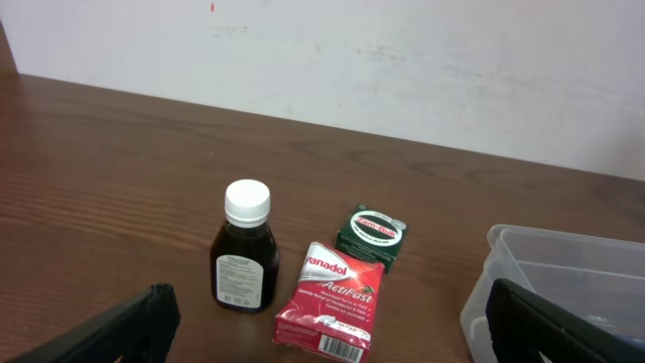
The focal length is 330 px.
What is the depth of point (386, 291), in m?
0.31
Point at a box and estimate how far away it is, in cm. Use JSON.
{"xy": [370, 236], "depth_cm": 33.1}
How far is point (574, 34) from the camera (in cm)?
51.2
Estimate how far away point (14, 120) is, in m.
0.46
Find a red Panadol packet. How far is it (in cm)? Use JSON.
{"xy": [326, 318], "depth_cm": 23.7}
